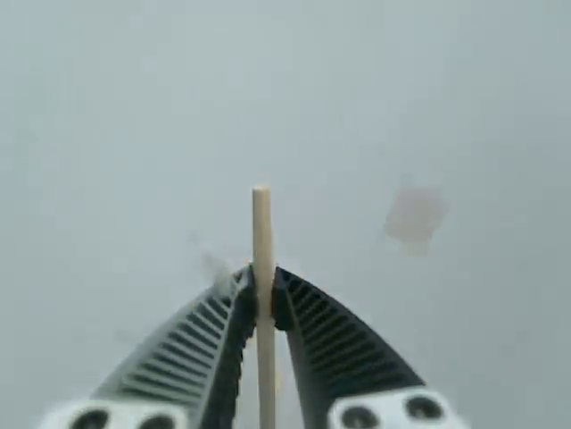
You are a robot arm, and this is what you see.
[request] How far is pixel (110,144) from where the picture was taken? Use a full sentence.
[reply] The camera is separated from pixel (110,144) by 0.349 metres.
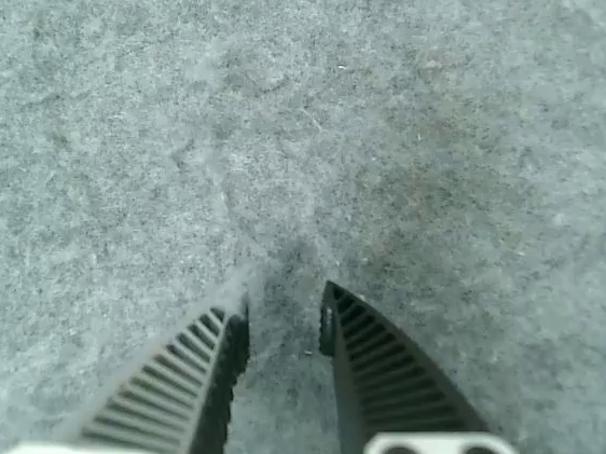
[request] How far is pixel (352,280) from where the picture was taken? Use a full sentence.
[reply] The camera is separated from pixel (352,280) by 0.162 metres.
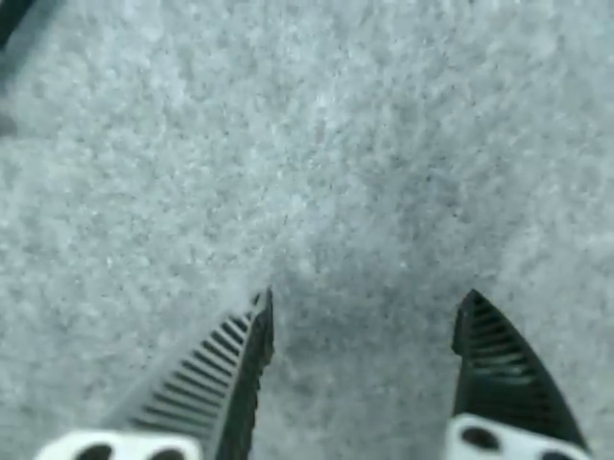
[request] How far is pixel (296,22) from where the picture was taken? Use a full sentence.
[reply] The camera is separated from pixel (296,22) by 0.125 metres.
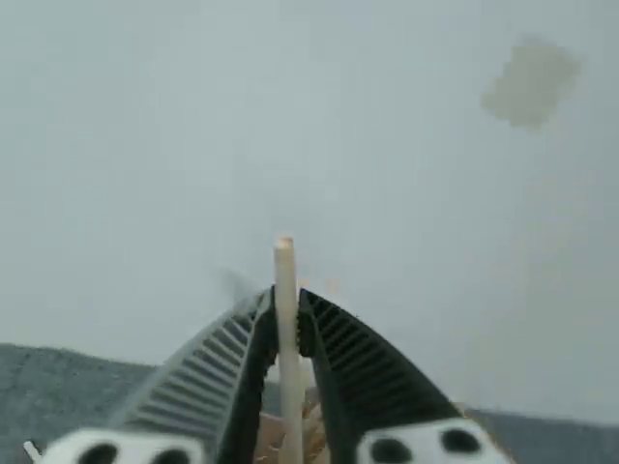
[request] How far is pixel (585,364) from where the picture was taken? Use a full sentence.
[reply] The camera is separated from pixel (585,364) by 0.509 metres.
